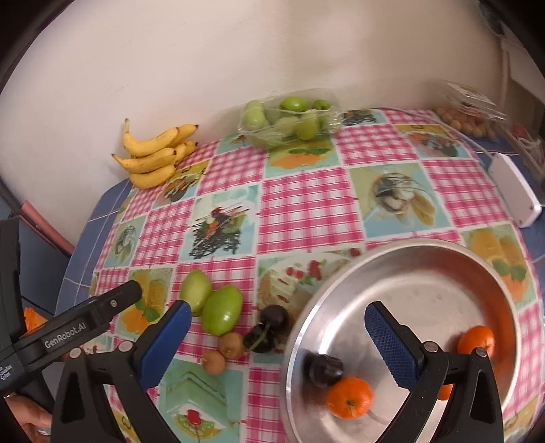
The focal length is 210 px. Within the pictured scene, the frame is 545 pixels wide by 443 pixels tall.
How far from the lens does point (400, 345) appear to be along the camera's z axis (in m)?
0.069

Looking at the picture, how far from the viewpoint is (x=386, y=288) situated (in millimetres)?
178

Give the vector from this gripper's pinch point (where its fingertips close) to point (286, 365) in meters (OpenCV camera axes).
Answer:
(0.007, 0.061, 0.013)

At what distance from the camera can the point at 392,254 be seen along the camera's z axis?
0.168 meters

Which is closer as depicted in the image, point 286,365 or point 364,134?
point 286,365

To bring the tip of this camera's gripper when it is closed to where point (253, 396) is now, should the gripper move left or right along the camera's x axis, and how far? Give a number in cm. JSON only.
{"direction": "left", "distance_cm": 2.3}

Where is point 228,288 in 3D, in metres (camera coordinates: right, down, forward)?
(-0.049, 0.049, 0.207)

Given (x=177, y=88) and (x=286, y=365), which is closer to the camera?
(x=286, y=365)

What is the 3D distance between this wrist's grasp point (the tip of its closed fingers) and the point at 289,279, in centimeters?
9.0

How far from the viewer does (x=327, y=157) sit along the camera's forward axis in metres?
0.298

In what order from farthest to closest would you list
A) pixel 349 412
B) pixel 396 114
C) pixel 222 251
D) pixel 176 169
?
pixel 176 169, pixel 396 114, pixel 222 251, pixel 349 412

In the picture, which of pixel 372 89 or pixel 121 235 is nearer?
pixel 372 89

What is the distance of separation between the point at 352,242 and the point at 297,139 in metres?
0.225

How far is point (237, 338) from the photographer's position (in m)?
0.178

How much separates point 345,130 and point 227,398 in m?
0.440

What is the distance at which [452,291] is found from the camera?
15.1 cm

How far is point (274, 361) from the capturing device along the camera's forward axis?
176 millimetres

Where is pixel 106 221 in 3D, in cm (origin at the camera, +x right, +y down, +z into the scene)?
(-48.3, -5.4, 45.1)

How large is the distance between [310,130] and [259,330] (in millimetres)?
308

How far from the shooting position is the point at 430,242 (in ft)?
0.516

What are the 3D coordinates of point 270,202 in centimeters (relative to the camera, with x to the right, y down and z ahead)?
(-0.8, -5.1, 28.3)

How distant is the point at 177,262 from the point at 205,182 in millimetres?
157

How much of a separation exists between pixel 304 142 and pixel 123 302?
0.350m

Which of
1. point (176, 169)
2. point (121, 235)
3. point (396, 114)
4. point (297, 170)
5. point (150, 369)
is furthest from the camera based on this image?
point (176, 169)

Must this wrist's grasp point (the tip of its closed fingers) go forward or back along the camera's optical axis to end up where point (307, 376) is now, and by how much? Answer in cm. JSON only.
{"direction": "forward", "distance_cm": 2.0}

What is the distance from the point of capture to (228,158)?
390 millimetres

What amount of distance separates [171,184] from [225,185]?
0.547ft
